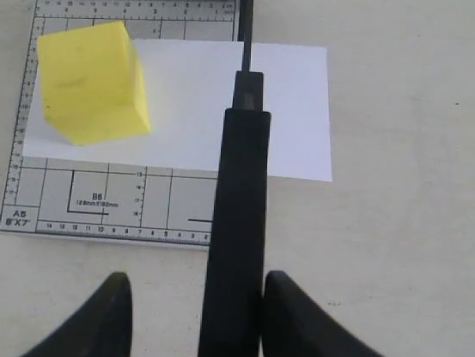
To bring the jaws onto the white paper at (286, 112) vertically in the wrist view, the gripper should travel 1 cm up.
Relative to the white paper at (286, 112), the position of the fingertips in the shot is lower.
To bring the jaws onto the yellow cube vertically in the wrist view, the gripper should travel 4 cm up.
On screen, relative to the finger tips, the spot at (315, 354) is lower.
